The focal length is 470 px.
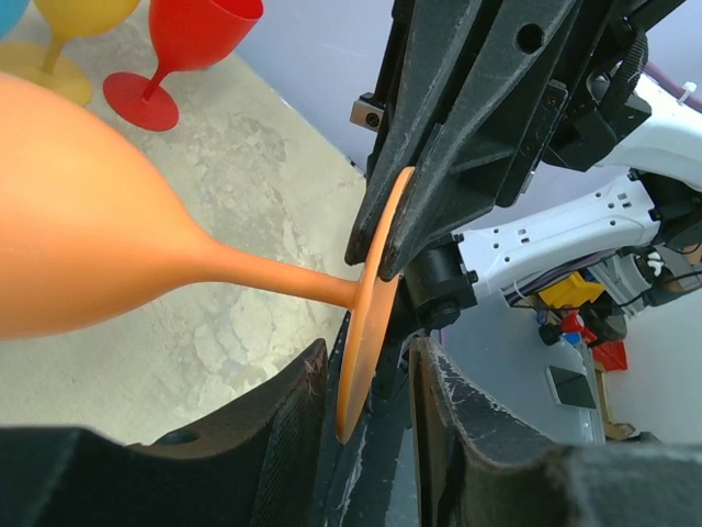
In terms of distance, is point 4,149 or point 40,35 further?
point 40,35

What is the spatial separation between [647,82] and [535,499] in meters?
0.360

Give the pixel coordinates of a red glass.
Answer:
[188, 44]

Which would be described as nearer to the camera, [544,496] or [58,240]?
[544,496]

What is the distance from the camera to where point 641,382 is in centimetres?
258.7

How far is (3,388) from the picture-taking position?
1.078 ft

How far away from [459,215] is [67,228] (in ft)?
0.383

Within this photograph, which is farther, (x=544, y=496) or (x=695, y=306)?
(x=695, y=306)

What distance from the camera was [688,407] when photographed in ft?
7.510

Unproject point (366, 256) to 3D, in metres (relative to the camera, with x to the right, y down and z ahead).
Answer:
(0.005, -0.002, 0.130)

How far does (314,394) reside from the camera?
0.346 ft

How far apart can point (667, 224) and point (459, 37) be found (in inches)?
15.63

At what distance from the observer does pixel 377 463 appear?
18.76 inches

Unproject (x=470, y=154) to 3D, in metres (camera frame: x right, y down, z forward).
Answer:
(0.040, -0.037, 0.155)

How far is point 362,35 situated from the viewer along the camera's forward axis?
2.150 feet

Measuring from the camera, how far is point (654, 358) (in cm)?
263.3

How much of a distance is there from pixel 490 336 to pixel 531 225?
0.314 meters

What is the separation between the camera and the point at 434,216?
0.494ft
